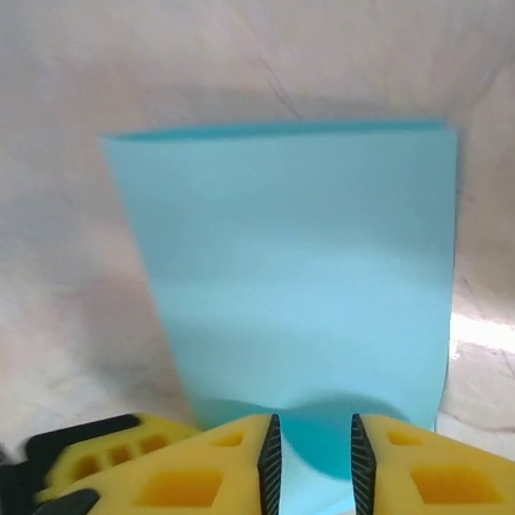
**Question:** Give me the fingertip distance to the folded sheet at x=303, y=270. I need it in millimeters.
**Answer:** 54 mm

